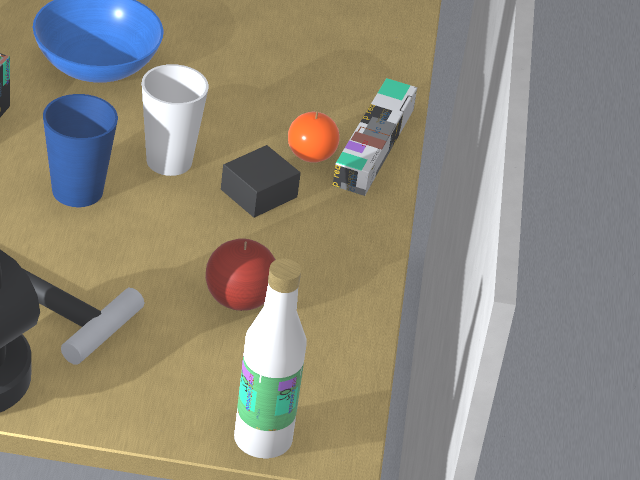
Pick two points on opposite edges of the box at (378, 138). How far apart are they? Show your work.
True span ~ 4.7 cm
Opposite edges: (358, 127), (392, 146)
Span in the image = sqrt((392 - 358)**2 + (146 - 127)**2) = 39 px
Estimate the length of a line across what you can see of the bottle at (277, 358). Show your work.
True span ~ 5.8 cm
Opposite edges: (243, 354), (303, 362)
Span in the image = sqrt((303 - 243)**2 + (362 - 354)**2) = 61 px
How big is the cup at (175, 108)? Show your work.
True span ~ 12.7 cm
Opposite edges: (175, 65), (175, 174)
Span in the image = 174 - 65 = 109 px
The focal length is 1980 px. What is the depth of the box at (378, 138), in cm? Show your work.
Distance = focal length * true span / span in the image = 1980 * 4.7 / 39 = 238.6 cm
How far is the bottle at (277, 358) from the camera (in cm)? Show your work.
Distance = focal length * true span / span in the image = 1980 * 5.8 / 61 = 188.3 cm
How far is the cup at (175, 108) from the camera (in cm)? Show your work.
Distance = focal length * true span / span in the image = 1980 * 12.7 / 109 = 230.7 cm
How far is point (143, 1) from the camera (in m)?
2.579
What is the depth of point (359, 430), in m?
2.040
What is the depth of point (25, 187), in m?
2.272
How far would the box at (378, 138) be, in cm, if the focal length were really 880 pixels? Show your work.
Distance = focal length * true span / span in the image = 880 * 4.7 / 39 = 106.1 cm
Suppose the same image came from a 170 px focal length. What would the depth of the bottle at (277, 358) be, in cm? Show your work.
Distance = focal length * true span / span in the image = 170 * 5.8 / 61 = 16.2 cm
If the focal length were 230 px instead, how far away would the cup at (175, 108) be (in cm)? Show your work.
Distance = focal length * true span / span in the image = 230 * 12.7 / 109 = 26.8 cm
